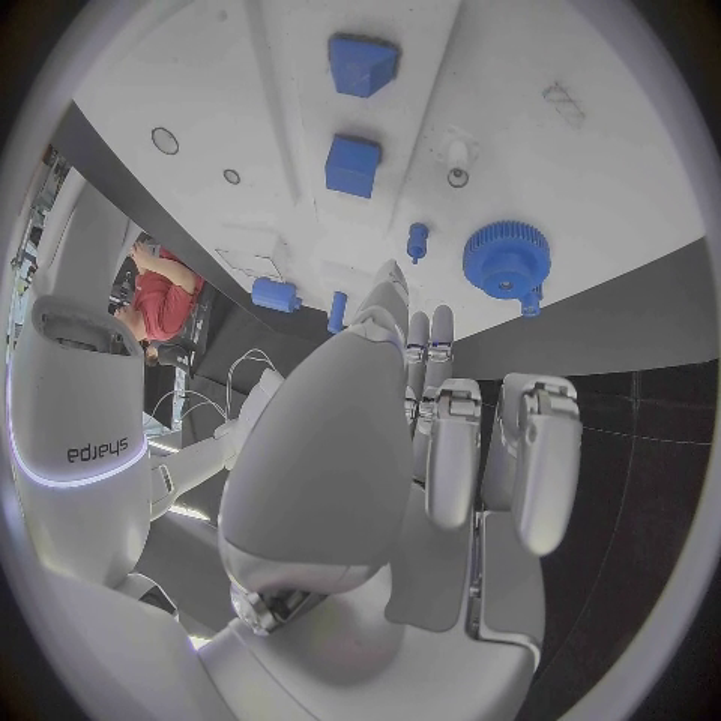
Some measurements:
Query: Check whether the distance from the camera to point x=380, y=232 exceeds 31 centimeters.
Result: nope
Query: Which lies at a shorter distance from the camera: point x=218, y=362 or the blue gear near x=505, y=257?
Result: blue gear near x=505, y=257
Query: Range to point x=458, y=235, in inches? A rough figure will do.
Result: 5
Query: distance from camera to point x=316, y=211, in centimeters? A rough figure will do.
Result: 12
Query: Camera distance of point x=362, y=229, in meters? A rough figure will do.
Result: 0.13
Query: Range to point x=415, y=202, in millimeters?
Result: 105
